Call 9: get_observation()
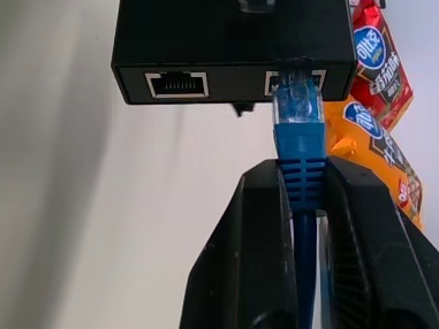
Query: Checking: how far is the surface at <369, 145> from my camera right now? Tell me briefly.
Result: 45.6 cm.
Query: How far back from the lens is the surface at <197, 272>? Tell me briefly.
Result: Somewhere near 6.9 cm.
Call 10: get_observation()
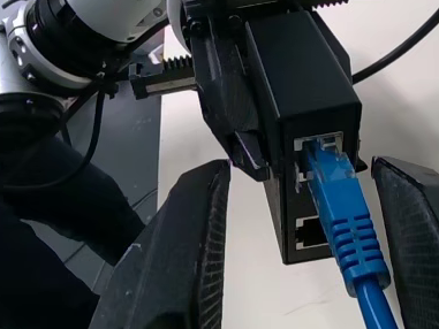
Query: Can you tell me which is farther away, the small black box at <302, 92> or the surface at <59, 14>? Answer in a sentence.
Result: The surface at <59, 14> is further away.
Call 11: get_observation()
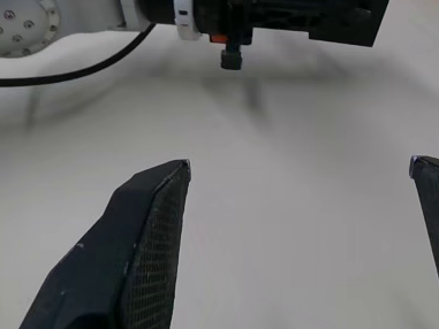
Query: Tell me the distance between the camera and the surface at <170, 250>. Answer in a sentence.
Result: I'd estimate 8.4 cm.
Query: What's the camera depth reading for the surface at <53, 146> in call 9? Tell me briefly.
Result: Roughly 17.5 cm from the viewpoint.
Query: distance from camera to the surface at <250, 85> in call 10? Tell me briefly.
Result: 13.0 cm or so.
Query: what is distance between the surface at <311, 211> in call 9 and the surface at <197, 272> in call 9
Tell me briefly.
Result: Just about 3.6 cm.
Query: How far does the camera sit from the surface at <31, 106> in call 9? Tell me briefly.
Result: Close to 16.7 cm.
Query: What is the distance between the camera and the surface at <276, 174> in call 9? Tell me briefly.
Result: Estimated at 8.9 cm.
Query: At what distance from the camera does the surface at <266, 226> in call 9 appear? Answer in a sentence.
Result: I'd say 7.1 cm.
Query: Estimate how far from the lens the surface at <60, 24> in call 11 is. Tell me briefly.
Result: 27.0 cm or so.
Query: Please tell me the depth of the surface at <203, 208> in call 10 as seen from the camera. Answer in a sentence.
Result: It's roughly 7.6 cm from the lens.
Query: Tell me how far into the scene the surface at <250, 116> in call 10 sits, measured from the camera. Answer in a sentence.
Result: I'd say 12.4 cm.
